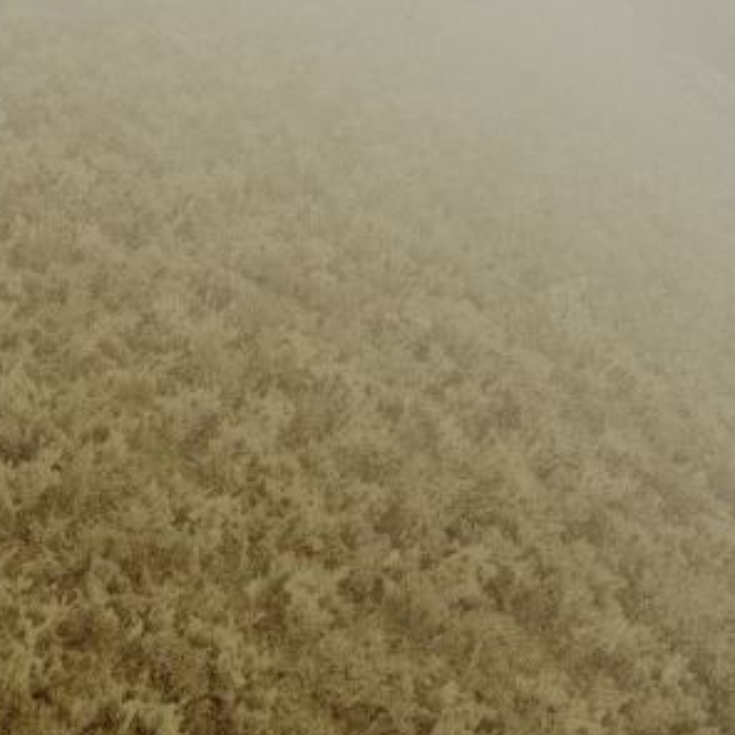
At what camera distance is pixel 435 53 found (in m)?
20.7

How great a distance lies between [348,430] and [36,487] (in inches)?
119

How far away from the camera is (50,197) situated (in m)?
8.63

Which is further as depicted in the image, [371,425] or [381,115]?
[381,115]

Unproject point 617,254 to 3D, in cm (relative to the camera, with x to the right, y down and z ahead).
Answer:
(403, -198, 1389)

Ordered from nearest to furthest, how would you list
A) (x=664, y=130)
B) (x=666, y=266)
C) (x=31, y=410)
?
(x=31, y=410) < (x=666, y=266) < (x=664, y=130)

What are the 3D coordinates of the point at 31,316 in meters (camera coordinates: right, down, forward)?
(-3.18, -0.48, 7.09)

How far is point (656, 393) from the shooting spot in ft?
35.3

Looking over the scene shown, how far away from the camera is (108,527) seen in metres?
5.67

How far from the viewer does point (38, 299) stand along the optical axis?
304 inches

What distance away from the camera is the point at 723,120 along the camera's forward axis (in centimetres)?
2436

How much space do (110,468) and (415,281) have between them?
594 cm

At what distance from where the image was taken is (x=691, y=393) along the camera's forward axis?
431 inches

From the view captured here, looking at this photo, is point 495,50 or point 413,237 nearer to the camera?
point 413,237

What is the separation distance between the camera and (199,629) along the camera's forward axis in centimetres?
568

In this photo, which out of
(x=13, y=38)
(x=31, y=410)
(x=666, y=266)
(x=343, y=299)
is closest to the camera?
(x=31, y=410)

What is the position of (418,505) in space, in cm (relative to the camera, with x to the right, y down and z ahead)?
(37, 110, 706)

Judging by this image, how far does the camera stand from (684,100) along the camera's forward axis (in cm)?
2550

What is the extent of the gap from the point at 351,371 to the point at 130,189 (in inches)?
150

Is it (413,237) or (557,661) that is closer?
(557,661)

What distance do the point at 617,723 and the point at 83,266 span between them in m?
5.96

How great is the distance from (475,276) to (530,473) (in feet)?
12.1

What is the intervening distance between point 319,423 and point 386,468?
0.77 meters
